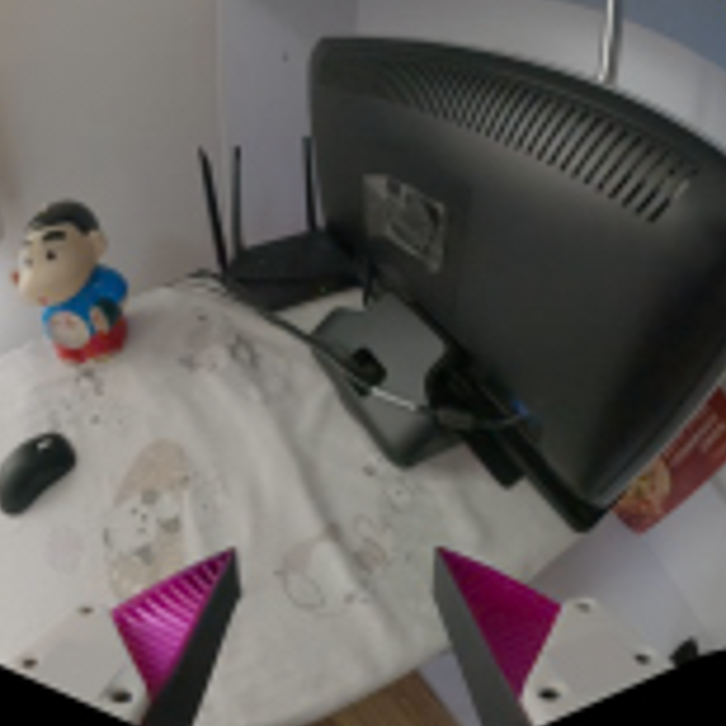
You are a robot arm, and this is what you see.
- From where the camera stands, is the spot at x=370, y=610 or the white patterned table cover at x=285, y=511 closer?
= spot at x=370, y=610
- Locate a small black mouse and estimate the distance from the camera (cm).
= x=35, y=469, 33.8cm
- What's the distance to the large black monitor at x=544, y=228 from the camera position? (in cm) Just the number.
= 22.9
